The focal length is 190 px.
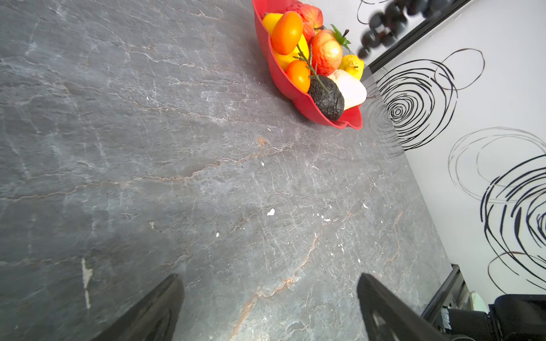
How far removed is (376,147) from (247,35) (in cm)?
39.1

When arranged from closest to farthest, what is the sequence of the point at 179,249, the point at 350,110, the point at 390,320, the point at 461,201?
the point at 390,320, the point at 179,249, the point at 350,110, the point at 461,201

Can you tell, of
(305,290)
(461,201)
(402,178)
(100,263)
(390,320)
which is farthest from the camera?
(461,201)

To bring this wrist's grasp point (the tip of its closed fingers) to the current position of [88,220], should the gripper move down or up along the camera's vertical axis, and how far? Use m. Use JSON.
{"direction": "up", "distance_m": 0.024}

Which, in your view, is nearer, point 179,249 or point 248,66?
point 179,249

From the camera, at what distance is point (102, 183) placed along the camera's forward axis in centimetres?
12.8

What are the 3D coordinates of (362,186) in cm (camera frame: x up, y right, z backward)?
(-2.3, 17.7, -36.9)

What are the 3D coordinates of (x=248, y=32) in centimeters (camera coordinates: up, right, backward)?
(20.8, -3.7, -30.1)

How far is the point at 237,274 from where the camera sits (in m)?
0.163

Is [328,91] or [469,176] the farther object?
[469,176]

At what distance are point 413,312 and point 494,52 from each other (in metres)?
0.863

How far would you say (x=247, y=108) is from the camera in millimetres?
241

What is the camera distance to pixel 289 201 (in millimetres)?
231

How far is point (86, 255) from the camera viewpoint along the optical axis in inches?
4.42

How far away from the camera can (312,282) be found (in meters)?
0.210

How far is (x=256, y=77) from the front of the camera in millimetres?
274

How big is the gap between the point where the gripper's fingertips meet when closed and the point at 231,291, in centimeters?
7.9

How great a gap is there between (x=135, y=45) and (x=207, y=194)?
0.146 metres

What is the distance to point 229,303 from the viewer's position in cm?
15.1

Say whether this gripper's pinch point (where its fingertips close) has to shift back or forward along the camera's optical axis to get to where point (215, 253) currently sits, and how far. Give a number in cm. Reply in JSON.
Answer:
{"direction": "forward", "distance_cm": 6.3}

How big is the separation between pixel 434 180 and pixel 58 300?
0.851 meters

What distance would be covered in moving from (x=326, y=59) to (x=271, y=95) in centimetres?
9.5

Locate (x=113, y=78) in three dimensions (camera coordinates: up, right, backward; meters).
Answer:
(0.072, -0.128, -0.155)

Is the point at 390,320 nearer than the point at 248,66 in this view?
Yes

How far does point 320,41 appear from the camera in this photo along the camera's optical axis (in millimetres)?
277

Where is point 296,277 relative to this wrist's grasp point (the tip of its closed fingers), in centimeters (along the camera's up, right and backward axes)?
(-5.0, 2.7, -10.5)

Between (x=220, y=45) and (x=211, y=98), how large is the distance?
0.292 feet
